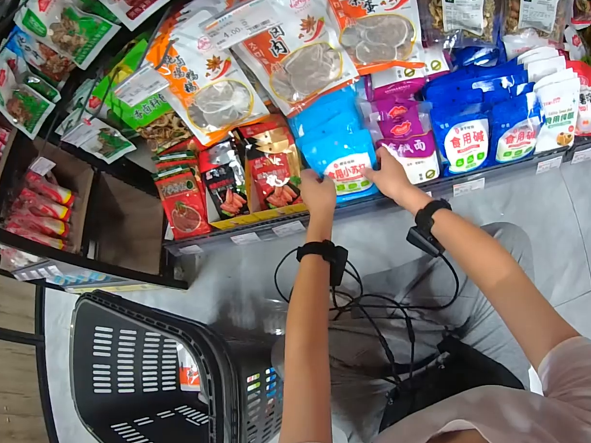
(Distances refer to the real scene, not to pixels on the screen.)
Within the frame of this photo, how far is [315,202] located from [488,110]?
1.279 feet

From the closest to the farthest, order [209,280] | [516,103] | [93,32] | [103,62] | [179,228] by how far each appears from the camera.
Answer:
[93,32] < [516,103] < [103,62] < [179,228] < [209,280]

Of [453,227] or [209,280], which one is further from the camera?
[209,280]

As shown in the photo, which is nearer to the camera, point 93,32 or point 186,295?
point 93,32

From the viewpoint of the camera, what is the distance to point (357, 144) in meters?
0.543

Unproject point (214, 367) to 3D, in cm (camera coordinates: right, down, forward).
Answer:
(-11.6, 21.1, 38.0)

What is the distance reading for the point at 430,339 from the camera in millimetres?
537

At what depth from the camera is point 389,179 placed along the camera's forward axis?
490 mm

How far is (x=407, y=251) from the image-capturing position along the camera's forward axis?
28.80 inches

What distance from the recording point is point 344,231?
795 mm

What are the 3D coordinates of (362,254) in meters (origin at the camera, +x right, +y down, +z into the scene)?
(0.175, 0.087, 0.763)

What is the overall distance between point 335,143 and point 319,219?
0.553 feet

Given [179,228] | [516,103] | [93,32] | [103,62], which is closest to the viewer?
[93,32]

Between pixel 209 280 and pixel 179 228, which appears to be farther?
pixel 209 280

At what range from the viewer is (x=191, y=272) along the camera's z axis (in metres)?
0.965

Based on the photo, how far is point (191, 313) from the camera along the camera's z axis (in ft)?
2.931

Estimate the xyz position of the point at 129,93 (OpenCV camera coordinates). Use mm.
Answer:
(-226, -168, 329)

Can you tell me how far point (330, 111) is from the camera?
0.642 meters

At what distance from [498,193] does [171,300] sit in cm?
108.0

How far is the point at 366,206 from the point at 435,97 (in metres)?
0.299

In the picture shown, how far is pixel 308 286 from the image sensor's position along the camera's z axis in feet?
1.364

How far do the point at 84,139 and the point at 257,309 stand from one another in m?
0.632

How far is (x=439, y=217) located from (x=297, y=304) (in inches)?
9.64
